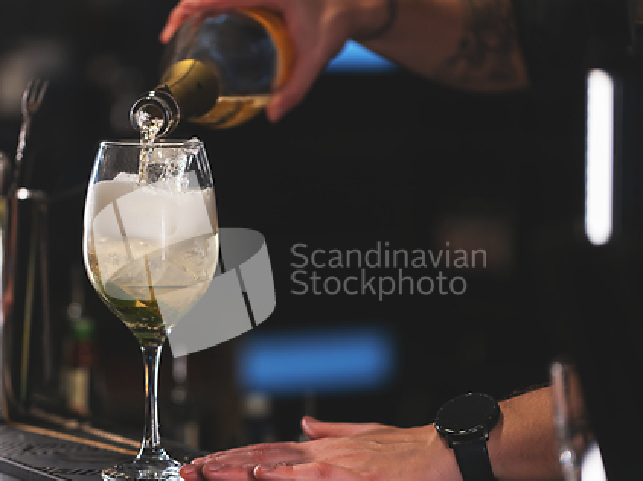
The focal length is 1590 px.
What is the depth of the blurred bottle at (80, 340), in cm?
163.0
